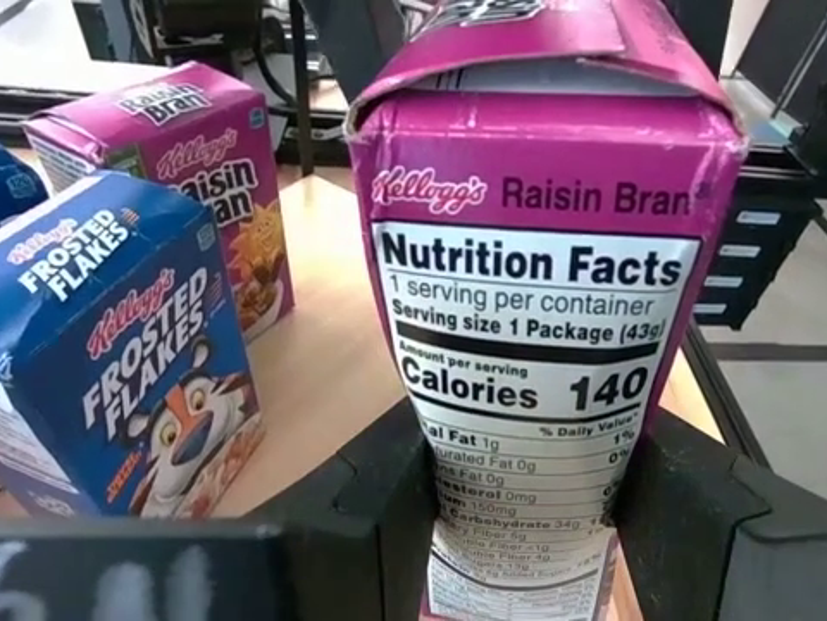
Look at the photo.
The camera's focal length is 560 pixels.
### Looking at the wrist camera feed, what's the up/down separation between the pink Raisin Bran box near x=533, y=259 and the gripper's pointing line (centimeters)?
3.9 centimeters up

